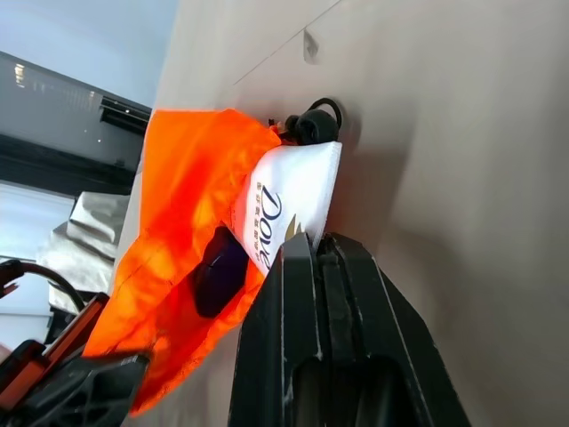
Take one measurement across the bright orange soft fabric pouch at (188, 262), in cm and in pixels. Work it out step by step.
Actual size: about 13.1 cm
Edges: (147, 409), (232, 110)
Size in pixels = sqrt((232 - 147)^2 + (409 - 110)^2) = 311 px
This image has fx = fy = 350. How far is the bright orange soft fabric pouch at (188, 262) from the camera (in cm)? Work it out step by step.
Distance from the camera = focal length * actual size / size in pixels = 350 * 13.1 / 311 = 14.7 cm
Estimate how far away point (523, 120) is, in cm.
8.2
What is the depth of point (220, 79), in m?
0.295
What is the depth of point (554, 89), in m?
0.078
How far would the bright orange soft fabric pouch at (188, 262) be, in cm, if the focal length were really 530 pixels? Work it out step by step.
Distance from the camera = focal length * actual size / size in pixels = 530 * 13.1 / 311 = 22.3 cm
